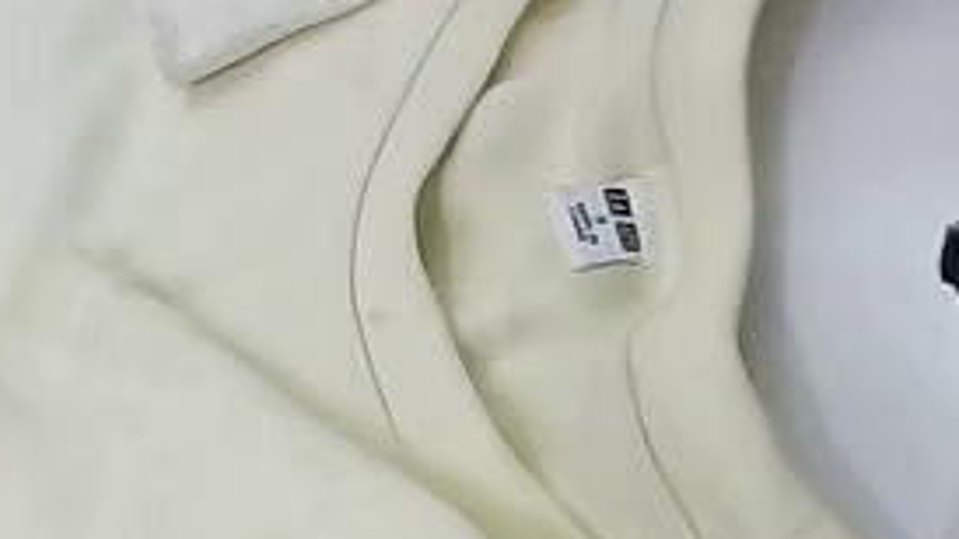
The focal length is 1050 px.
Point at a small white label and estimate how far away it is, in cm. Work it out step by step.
Pixel: (603, 225)
Endpoints: (558, 230), (648, 219)
Size in the image = √((648 − 558)² + (230 − 219)²) = 91 px
Actual size ≈ 1.8 cm
Depth = focal length × actual size ÷ size in the image = 1050 × 1.8 ÷ 91 = 20.8 cm
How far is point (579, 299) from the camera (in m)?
0.200
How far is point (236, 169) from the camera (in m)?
0.252
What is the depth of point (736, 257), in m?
0.191
